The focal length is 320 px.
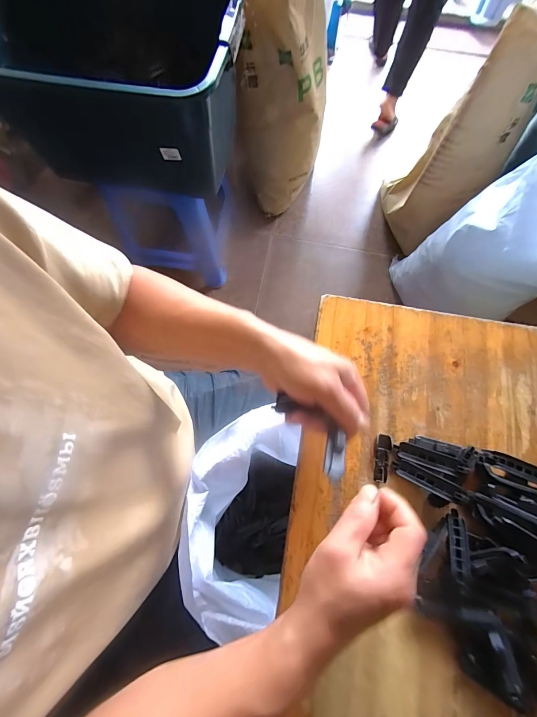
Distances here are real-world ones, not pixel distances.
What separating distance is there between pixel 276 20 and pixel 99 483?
1.10 m

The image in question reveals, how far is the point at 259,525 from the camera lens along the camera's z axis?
0.64 metres

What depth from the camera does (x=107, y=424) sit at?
10.45 inches

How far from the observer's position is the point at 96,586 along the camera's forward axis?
10.20 inches

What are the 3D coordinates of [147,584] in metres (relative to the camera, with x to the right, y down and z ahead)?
(-0.126, 0.236, 0.331)

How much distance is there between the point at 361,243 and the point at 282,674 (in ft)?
4.43

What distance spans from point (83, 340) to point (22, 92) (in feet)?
2.42

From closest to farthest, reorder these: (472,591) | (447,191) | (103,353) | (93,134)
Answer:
1. (103,353)
2. (472,591)
3. (93,134)
4. (447,191)

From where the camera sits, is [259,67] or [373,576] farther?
[259,67]

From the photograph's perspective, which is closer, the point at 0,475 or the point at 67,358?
the point at 0,475

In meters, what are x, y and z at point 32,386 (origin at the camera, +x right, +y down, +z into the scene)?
(-0.149, 0.018, 0.200)

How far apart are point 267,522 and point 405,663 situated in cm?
35.3

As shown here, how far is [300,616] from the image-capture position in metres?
0.23

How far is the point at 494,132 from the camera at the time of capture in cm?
87.4

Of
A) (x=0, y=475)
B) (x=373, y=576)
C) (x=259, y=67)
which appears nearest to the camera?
(x=0, y=475)

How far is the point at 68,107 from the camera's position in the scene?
2.094 feet

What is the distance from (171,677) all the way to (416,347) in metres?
0.40

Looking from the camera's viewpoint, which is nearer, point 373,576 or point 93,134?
point 373,576

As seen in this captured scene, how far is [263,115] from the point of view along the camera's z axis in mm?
1064

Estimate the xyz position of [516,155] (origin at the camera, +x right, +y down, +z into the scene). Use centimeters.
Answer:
(80.2, -65.7, 102.3)

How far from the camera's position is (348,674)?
321mm

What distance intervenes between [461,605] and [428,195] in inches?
44.73

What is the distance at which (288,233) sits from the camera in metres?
1.35
